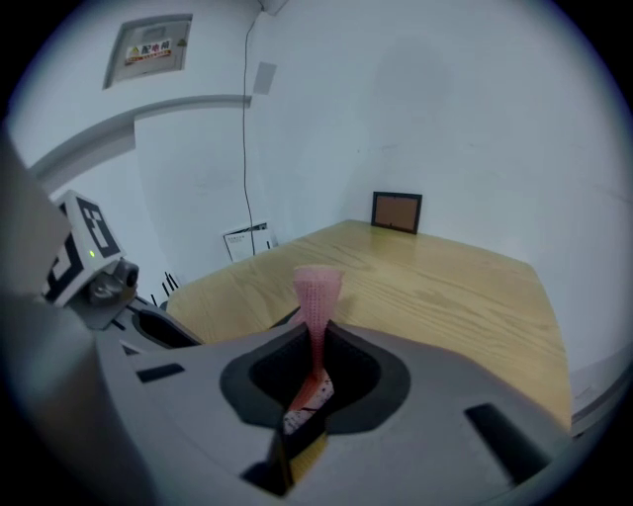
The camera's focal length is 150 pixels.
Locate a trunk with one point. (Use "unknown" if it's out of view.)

unknown

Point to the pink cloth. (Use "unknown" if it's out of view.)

(316, 288)

